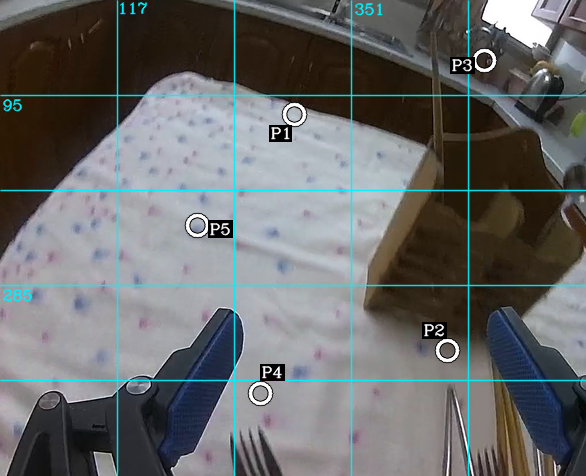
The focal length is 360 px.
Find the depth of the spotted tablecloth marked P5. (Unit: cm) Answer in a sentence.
The distance between the lens and the spotted tablecloth marked P5 is 32 cm.
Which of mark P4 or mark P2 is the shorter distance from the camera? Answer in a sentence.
Weighing mark P4 against mark P2 for camera distance, the nearer is mark P4.
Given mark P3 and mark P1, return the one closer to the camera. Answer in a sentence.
From the camera's viewpoint, the closer of mark P3 and mark P1 is mark P1.
